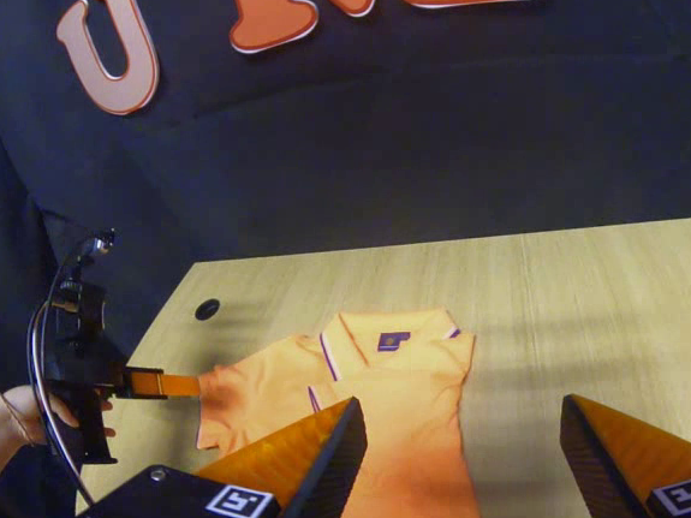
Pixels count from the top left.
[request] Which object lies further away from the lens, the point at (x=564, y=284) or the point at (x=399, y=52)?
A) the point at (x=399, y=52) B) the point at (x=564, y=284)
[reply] B
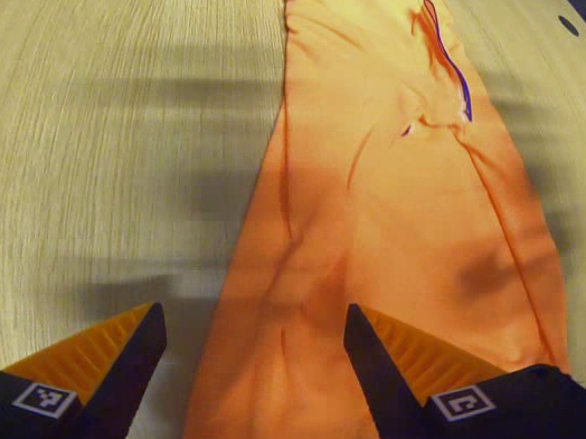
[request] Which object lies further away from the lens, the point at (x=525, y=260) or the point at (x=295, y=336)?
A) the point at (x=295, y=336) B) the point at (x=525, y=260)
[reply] B
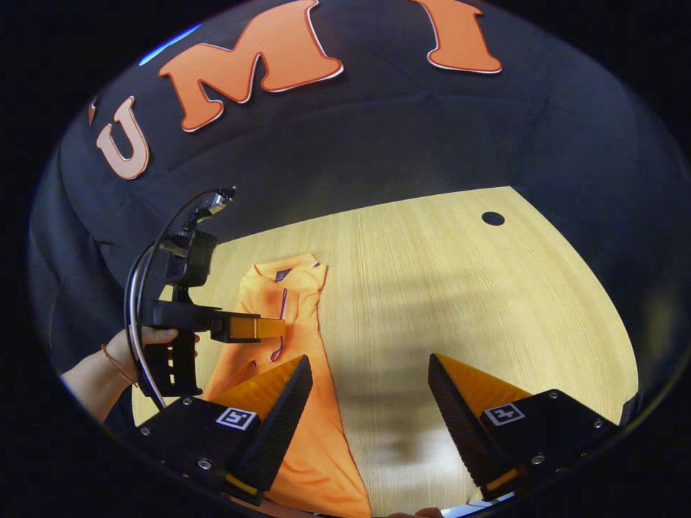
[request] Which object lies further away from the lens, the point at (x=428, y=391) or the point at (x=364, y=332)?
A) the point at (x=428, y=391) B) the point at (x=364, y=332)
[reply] B
